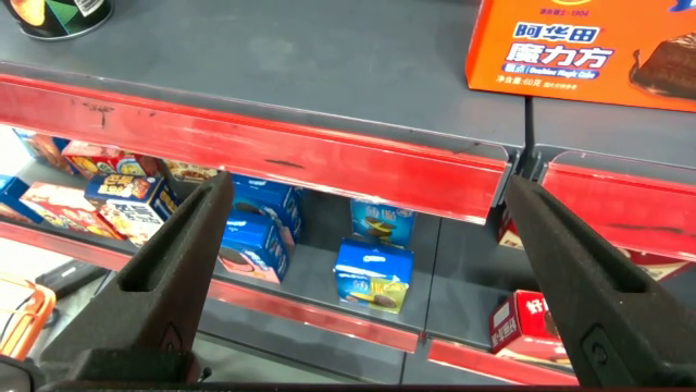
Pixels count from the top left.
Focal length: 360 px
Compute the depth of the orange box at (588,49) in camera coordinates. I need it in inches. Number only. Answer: 7.0
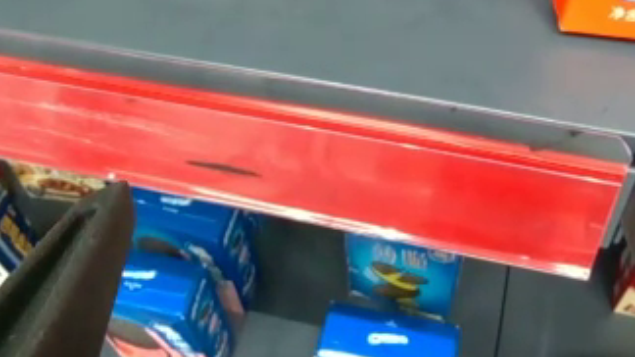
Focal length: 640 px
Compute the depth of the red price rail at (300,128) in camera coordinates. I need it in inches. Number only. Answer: 8.1
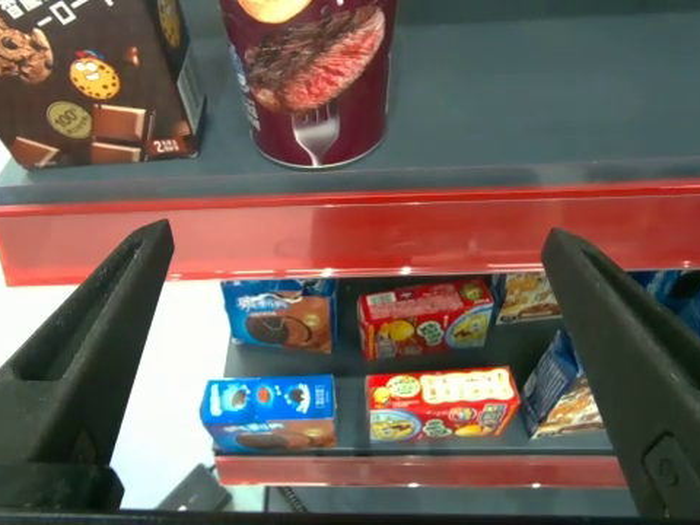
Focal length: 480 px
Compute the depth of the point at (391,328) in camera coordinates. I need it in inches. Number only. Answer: 21.9
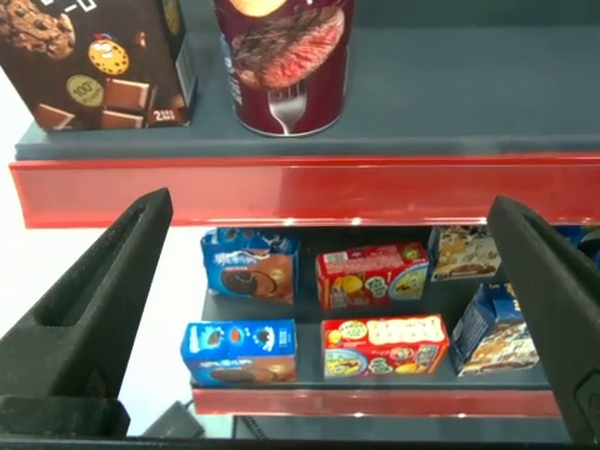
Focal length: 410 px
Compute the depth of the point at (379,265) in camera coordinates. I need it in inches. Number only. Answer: 21.9
